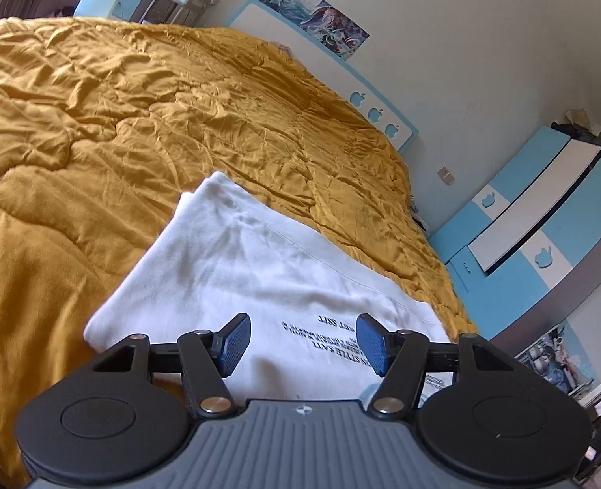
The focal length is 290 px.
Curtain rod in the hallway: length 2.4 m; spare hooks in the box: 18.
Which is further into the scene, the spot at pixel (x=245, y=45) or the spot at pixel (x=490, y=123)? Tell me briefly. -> That would be the spot at pixel (x=490, y=123).
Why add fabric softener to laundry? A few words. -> To make clothes feel softer
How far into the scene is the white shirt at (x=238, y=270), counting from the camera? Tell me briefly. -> Around 0.26 metres.
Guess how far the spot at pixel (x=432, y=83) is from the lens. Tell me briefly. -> Estimated at 1.78 metres.
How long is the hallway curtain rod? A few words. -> 2.4 m
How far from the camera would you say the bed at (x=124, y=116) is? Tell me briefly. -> 0.33 metres or so.
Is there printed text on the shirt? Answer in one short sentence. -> Yes, the shirt has dark printed text on it.
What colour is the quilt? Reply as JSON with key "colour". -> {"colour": "mustard yellow"}
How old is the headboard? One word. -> Unknown
